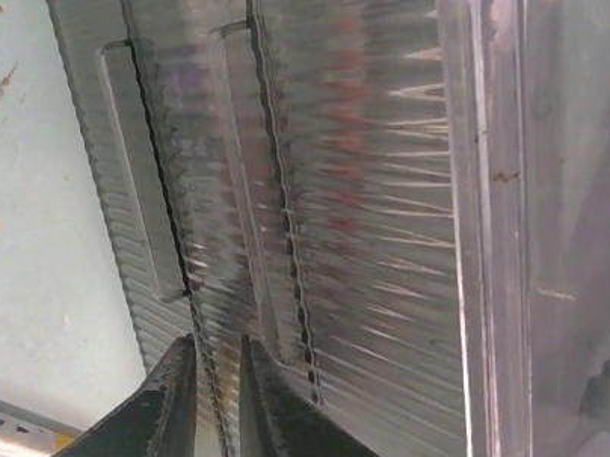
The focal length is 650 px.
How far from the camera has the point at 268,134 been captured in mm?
126

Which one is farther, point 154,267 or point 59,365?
point 59,365

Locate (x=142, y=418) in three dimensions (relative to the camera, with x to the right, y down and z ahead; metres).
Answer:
(-0.024, 0.028, 0.092)

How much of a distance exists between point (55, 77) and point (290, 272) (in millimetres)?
118

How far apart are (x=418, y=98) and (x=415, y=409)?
0.167 ft

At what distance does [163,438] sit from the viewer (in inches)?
3.37

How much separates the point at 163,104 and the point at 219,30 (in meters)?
0.03

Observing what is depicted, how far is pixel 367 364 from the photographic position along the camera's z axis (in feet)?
0.39

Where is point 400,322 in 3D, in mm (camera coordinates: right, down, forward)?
(15, 15, 107)

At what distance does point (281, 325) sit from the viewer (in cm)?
13.9

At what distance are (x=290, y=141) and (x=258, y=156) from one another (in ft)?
0.04

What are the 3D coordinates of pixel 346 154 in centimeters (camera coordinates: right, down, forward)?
(0.6, -1.2, 10.9)

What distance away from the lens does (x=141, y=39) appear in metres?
0.15

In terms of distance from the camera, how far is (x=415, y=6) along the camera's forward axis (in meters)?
0.09

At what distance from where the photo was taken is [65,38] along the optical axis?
192mm

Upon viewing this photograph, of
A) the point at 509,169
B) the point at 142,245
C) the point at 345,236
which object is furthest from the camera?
the point at 142,245

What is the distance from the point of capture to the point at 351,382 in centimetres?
12.3

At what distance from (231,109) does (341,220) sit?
1.45 inches

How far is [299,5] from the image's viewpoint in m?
0.11

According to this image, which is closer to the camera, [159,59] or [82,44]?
[159,59]

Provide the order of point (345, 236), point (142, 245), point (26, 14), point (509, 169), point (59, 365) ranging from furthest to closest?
1. point (59, 365)
2. point (26, 14)
3. point (142, 245)
4. point (345, 236)
5. point (509, 169)

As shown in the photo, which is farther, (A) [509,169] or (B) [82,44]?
(B) [82,44]

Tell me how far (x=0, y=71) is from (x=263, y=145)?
4.29 inches
